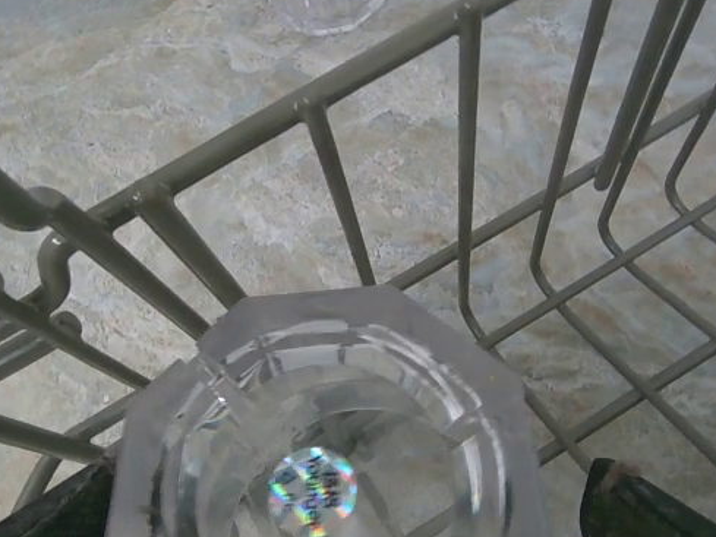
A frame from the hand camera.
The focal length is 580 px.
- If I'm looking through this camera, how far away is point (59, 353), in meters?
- That's 0.256 m.
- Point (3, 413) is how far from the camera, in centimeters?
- Close to 24.6 cm.
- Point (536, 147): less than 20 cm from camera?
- Nope.
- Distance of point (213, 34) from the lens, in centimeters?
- Its depth is about 34.4 cm.
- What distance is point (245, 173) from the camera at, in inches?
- Roughly 11.4 in.
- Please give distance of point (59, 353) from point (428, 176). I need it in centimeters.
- Around 19.0 cm.
